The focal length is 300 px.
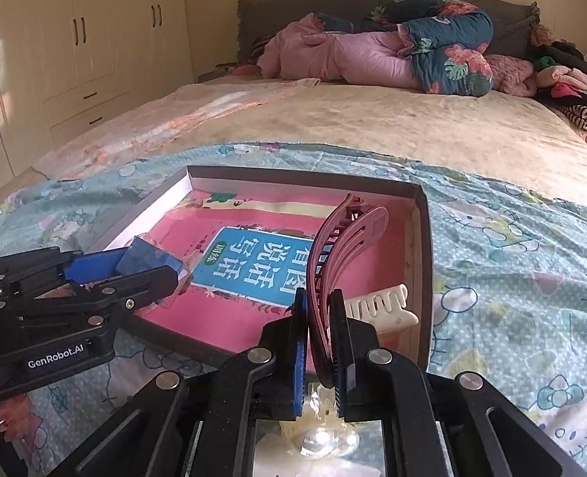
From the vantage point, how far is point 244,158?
46.5 cm

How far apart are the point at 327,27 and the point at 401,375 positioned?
1931 millimetres

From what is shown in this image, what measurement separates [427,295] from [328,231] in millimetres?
93

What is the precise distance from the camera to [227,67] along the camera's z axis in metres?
2.28

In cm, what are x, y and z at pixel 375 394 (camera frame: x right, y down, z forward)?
(2.2, 4.3, 7.2)

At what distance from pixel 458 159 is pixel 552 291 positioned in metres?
0.32

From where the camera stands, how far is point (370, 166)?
1.345 feet

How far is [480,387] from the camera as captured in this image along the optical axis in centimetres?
6.0

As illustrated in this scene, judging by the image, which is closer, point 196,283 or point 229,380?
point 229,380

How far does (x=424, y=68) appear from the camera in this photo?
2.927 feet

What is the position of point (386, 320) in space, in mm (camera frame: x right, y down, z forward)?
(54, 49, 164)

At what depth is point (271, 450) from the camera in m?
0.13

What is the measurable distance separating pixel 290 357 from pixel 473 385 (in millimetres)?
54

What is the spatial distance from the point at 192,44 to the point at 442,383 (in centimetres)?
313.8

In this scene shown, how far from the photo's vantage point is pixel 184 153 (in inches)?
19.12

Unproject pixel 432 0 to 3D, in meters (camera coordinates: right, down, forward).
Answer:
(0.625, -1.115, 0.932)

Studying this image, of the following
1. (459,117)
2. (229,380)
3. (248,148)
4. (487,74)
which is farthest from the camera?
(487,74)

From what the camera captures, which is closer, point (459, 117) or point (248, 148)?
point (248, 148)

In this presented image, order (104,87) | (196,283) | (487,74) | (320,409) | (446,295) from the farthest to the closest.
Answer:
(104,87) > (487,74) > (196,283) > (446,295) > (320,409)

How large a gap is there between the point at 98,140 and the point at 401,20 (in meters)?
1.44

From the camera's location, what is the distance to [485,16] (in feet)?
2.60

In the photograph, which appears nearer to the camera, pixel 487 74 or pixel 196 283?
pixel 196 283

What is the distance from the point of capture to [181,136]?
0.64 meters
